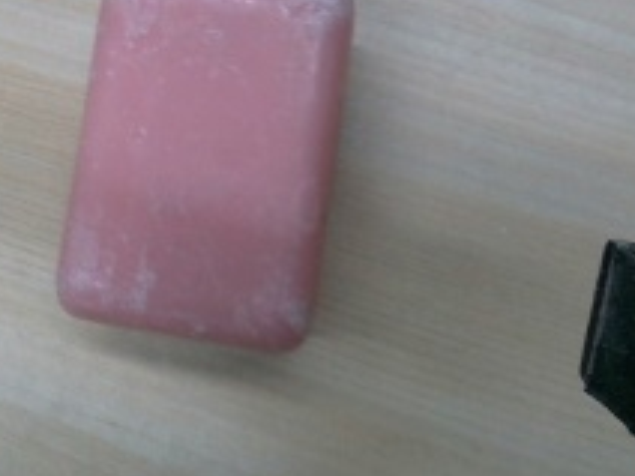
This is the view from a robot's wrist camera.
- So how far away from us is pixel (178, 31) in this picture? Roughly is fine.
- approximately 13 cm
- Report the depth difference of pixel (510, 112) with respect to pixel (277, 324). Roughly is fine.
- approximately 3 cm
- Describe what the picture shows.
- A rounded rectangular bar lies on a light wood-grain surface, with part of a dark object at the right edge.
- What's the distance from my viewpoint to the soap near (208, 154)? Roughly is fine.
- approximately 13 cm
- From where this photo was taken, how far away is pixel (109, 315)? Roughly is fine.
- approximately 13 cm
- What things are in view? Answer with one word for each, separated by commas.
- Soap, gripper, table
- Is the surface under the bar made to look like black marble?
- No, it has a light wood-grain look.
